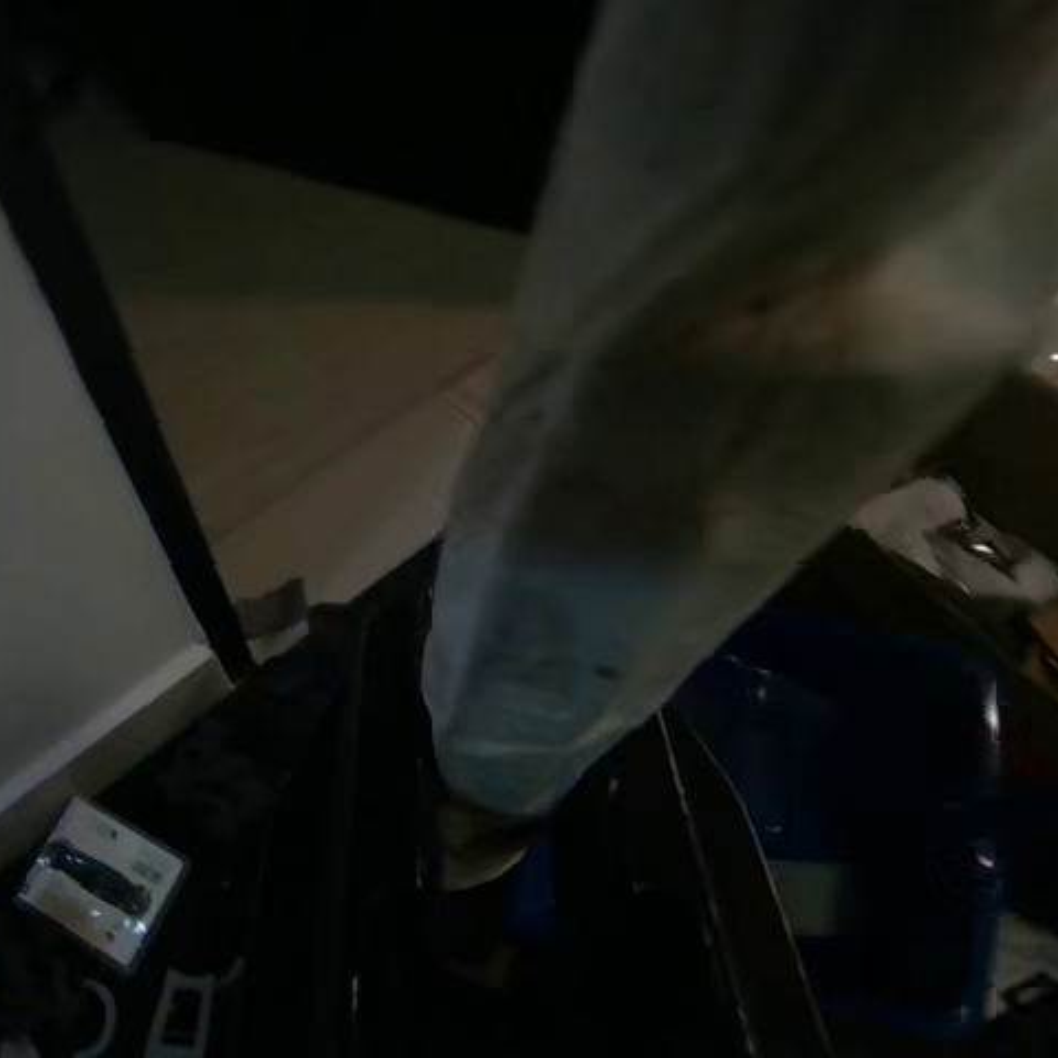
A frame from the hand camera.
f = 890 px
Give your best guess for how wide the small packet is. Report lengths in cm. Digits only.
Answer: 10
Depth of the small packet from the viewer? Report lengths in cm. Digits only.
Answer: 62
